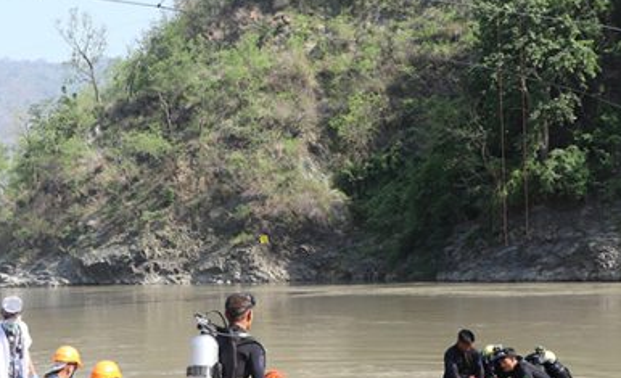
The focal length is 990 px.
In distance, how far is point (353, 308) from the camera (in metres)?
31.3

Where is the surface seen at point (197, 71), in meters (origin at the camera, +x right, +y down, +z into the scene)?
(-7.97, -8.23, 69.71)

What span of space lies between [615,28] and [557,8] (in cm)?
271

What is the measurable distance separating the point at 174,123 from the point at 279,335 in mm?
48018

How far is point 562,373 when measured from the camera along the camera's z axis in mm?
12325

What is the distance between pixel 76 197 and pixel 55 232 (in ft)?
9.72

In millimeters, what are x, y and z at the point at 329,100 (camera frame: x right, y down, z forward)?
(1103, -5541, 63436)

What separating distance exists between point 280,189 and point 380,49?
39.3 ft

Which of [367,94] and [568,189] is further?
[367,94]

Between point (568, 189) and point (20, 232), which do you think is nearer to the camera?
point (568, 189)

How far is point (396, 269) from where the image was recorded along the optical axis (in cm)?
5045

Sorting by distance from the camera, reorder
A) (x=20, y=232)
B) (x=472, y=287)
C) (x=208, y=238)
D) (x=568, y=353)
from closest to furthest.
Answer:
(x=568, y=353) → (x=472, y=287) → (x=208, y=238) → (x=20, y=232)

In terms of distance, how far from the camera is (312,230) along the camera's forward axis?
56.2m

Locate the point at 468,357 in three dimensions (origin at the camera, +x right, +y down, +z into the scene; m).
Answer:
(1.98, 2.12, 12.59)

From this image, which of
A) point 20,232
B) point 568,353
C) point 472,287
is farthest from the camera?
point 20,232

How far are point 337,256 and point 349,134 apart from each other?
901cm

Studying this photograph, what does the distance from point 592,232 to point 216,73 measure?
109ft

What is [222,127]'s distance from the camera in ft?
210

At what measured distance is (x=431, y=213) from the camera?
49927mm

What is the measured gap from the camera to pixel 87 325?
28025mm

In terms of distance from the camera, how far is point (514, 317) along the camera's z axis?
25.3 metres

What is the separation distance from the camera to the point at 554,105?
43.1m

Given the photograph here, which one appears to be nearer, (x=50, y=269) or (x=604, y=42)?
(x=604, y=42)
